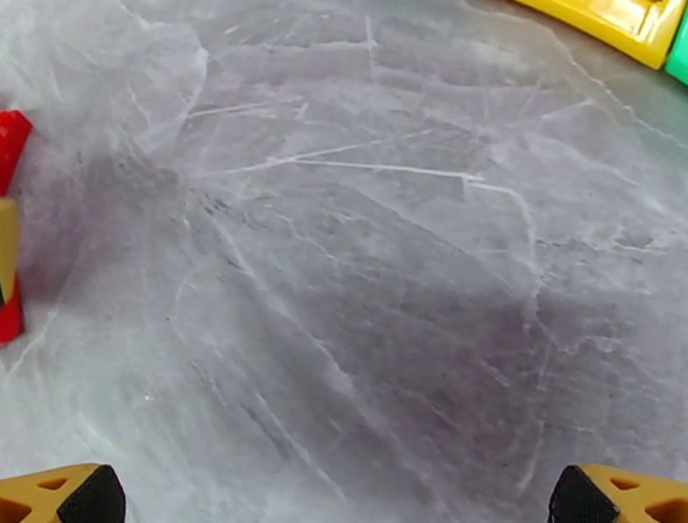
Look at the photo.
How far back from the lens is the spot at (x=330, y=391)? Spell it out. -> nineteen centimetres
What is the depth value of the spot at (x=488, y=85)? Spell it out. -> twenty-three centimetres
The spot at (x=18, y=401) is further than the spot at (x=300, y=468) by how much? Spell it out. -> three centimetres
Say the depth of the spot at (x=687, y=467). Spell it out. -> fifteen centimetres
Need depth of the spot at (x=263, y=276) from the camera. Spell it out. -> twenty-one centimetres
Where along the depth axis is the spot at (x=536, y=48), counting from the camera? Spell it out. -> twenty-three centimetres
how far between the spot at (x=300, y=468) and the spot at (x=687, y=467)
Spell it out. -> fifteen centimetres
